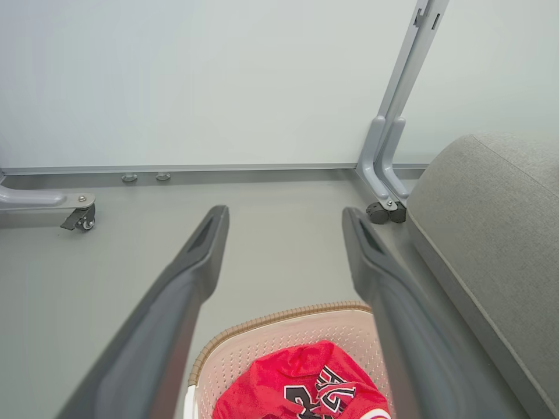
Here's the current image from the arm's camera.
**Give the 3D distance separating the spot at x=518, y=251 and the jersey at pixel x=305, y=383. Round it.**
approx. 15 in

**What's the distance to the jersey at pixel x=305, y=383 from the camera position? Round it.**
approx. 17 in

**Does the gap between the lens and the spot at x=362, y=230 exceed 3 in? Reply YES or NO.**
YES

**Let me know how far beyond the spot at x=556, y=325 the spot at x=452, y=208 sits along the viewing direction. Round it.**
approx. 7 in

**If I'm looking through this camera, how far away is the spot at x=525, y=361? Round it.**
approx. 17 in

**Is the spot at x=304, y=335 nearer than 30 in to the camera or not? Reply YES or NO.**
YES

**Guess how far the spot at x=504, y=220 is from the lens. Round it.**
approx. 18 in

